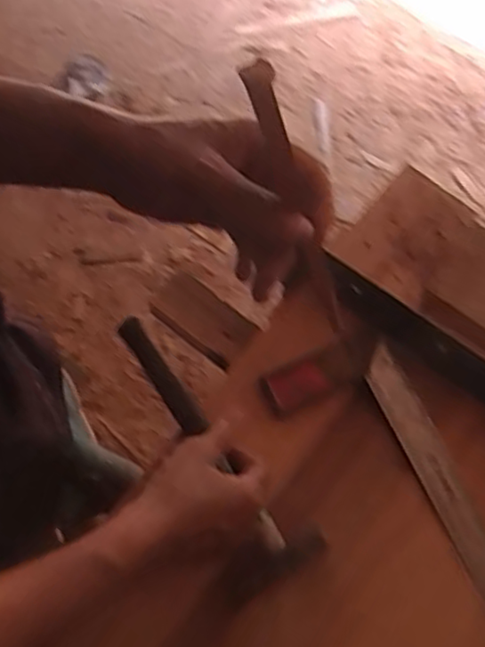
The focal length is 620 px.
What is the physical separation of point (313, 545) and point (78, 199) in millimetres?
1199

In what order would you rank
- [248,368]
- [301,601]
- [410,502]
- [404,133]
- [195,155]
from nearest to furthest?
[195,155]
[301,601]
[410,502]
[248,368]
[404,133]

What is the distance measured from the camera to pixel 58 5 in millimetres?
1733

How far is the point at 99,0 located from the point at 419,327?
155.1cm

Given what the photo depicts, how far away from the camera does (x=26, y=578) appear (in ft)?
1.20

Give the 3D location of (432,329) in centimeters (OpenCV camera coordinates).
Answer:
(17.3, 0.7, 58.6)

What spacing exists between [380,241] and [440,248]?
0.197ft

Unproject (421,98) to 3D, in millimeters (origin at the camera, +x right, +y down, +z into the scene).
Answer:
(473, -596, 1748)

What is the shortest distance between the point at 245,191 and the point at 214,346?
0.29m

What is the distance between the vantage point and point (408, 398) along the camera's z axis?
0.58 m

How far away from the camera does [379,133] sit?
172.6 cm

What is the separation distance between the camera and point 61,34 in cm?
168.6

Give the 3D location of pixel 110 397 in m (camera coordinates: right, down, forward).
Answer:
(-0.299, 0.168, 1.395)

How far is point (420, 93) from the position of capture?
5.789ft

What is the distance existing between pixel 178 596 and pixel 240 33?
1640 millimetres

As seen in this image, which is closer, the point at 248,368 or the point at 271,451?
the point at 271,451

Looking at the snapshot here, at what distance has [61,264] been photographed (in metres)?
1.48

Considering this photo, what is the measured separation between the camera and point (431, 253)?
2.140 feet

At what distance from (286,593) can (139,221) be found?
3.818ft

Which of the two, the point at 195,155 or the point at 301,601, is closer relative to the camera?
the point at 195,155

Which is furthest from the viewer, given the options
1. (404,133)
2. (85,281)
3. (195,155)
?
(404,133)

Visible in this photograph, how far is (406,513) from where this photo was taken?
0.55 metres
